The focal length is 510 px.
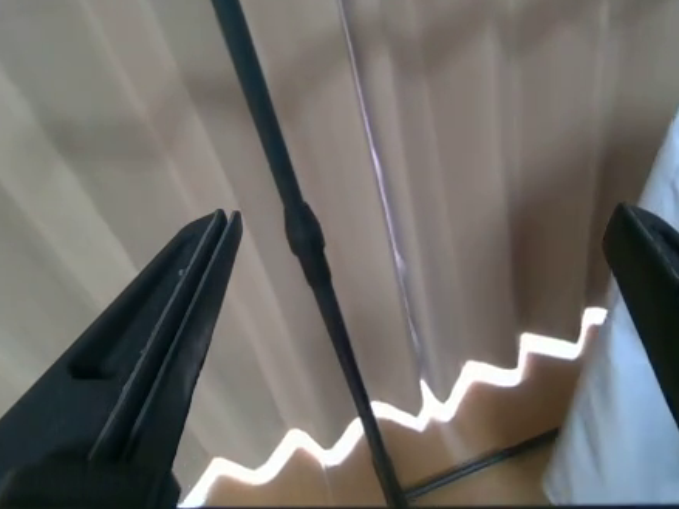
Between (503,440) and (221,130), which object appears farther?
(503,440)

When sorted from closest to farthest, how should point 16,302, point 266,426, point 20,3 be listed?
point 20,3 → point 16,302 → point 266,426

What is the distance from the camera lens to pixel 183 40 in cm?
56.5

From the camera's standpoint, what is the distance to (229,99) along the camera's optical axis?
24.33 inches

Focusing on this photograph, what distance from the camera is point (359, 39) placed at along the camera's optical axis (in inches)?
23.34

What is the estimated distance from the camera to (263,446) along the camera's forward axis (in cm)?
108.9

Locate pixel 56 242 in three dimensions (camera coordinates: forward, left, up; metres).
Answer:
(0.679, 0.367, 0.017)

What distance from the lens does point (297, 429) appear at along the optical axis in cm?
107.7

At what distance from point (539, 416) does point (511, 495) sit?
180 millimetres

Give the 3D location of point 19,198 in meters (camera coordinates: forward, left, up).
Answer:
(0.633, 0.385, 0.068)

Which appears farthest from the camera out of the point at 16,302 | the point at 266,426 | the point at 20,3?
the point at 266,426

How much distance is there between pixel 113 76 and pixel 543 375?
1033 mm

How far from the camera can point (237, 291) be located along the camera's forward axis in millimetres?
794

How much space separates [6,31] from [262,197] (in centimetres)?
32.7

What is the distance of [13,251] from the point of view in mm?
676

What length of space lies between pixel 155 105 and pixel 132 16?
0.318ft

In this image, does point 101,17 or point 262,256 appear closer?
point 101,17

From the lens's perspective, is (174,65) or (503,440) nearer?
(174,65)

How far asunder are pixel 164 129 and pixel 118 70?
80 millimetres

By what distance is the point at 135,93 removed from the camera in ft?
1.892

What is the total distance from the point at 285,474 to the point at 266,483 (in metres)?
0.044

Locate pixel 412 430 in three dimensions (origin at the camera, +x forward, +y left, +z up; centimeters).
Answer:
(113.0, -16.4, -39.9)

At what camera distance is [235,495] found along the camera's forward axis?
113.1cm
